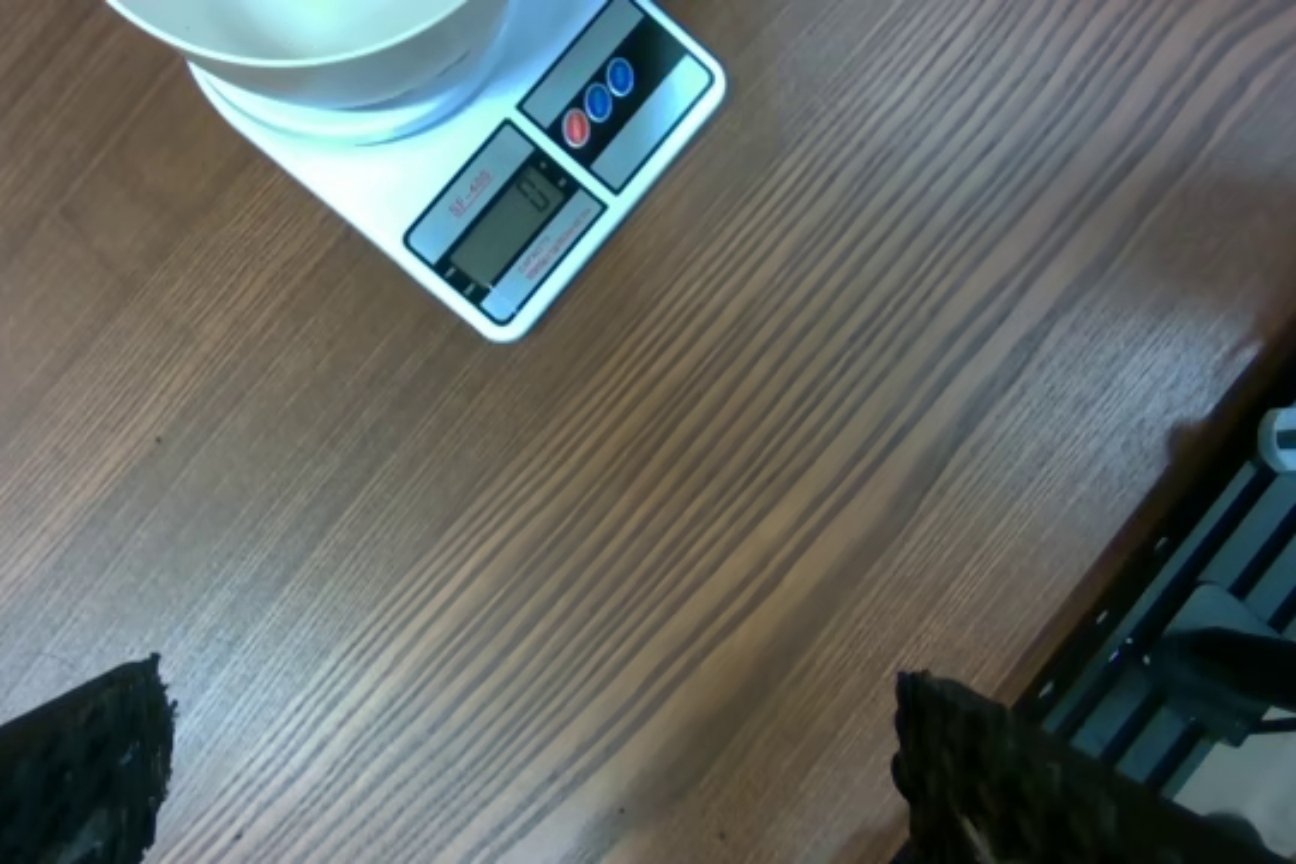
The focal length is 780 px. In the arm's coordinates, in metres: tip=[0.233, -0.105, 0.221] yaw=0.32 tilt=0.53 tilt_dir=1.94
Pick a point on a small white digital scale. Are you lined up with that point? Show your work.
Small white digital scale: at (486, 171)
Going straight down, the gripper lands at: (560, 551)
Offset right in the picture: about -0.032 m
Offset up in the picture: about 0.156 m
Picture right, in the arm's axes = (cos(yaw), sin(yaw)) = (cos(0.32), sin(0.32)) = (0.949, 0.315)
Picture up, in the arm's axes = (-sin(yaw), cos(yaw)) = (-0.315, 0.949)
Move = offset right * picture right + offset up * picture up = -0.032 * (0.949, 0.315) + 0.156 * (-0.315, 0.949) = (-0.080, 0.138) m
New position = tip + move = (0.233, -0.105) + (-0.080, 0.138) = (0.153, 0.033) m
Length of the move = sqrt((-0.080)^2 + 0.138^2) = 0.160 m
Lined up (within 0.02 m)? 0.160 >= 0.02, so no
